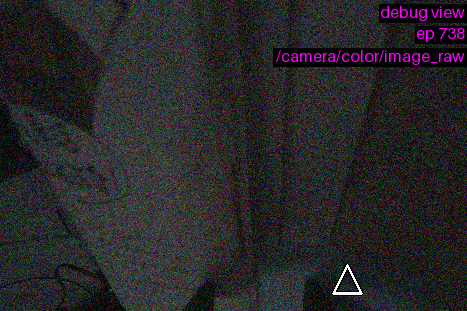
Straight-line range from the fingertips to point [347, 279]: 39 mm.
